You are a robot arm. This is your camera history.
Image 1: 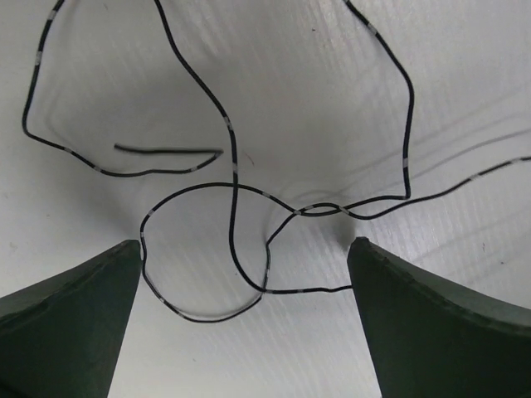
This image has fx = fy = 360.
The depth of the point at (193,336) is 18.6 centimeters.
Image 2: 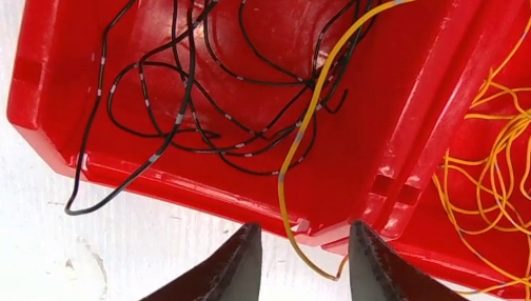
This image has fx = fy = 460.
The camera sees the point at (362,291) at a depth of 11.0 centimeters.
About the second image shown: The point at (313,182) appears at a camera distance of 19.9 centimeters.
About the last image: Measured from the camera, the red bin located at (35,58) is 13.6 centimeters away.
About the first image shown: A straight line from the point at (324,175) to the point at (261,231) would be 3.6 centimeters long.
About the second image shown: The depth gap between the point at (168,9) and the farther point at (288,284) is 6.0 centimeters.
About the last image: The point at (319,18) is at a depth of 20.5 centimeters.
